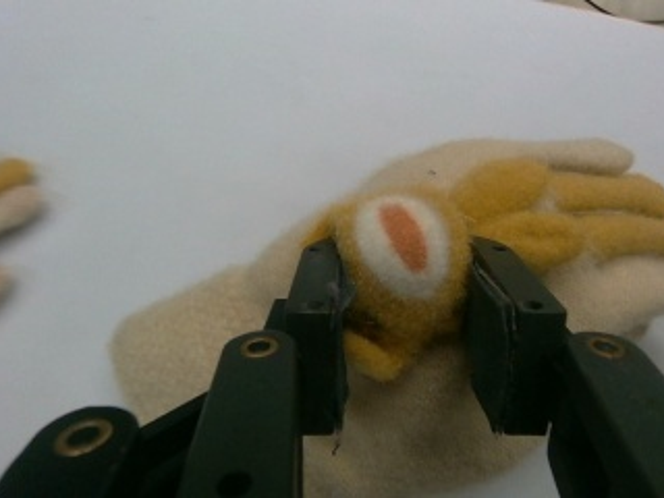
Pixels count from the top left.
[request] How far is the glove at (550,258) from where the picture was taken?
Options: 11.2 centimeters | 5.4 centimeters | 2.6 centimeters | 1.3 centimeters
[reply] 11.2 centimeters
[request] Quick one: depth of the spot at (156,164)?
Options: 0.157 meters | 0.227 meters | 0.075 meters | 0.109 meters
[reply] 0.227 meters
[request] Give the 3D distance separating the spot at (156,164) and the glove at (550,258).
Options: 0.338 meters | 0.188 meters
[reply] 0.188 meters
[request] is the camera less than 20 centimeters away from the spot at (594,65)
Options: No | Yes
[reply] No
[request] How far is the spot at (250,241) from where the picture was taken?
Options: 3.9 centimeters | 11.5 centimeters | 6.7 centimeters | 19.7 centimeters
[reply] 19.7 centimeters
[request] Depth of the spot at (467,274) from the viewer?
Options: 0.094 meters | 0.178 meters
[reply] 0.094 meters
